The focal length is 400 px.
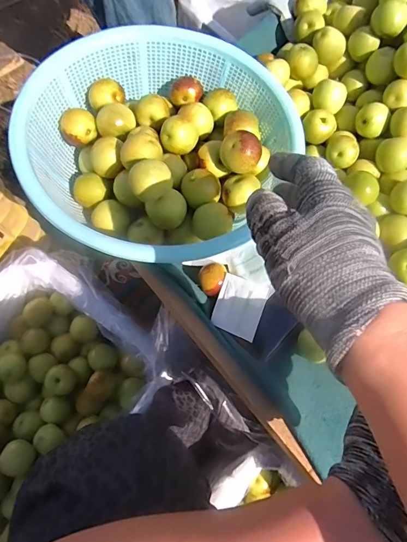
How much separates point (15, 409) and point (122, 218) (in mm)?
359

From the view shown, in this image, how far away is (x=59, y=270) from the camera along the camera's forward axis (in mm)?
577

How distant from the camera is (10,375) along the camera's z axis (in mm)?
549

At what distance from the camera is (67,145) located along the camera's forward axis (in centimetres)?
43.7

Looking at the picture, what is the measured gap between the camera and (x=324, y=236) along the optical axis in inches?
7.54

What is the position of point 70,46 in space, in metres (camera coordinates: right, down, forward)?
(-0.133, -0.225, 0.400)

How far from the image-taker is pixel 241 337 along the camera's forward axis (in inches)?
15.52

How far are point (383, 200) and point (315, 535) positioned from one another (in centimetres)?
34.1

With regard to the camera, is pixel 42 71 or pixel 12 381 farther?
pixel 12 381

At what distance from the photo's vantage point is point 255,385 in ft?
1.298

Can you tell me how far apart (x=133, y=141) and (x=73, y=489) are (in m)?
0.285

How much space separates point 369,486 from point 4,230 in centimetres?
61.2

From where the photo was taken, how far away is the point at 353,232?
19.4cm

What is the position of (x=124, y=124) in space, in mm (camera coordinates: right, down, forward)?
(-81, -151, 411)

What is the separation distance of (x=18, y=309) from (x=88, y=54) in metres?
0.377

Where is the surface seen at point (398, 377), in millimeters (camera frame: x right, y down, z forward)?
(82, 44, 167)

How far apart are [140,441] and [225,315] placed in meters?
0.155

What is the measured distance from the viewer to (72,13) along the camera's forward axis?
1.016 metres

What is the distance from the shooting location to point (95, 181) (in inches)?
16.24

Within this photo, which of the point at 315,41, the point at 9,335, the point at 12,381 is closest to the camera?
the point at 315,41

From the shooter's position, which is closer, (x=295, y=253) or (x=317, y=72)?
(x=295, y=253)

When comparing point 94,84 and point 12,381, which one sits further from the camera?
point 12,381

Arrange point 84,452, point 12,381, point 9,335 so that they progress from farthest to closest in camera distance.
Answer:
point 9,335, point 12,381, point 84,452
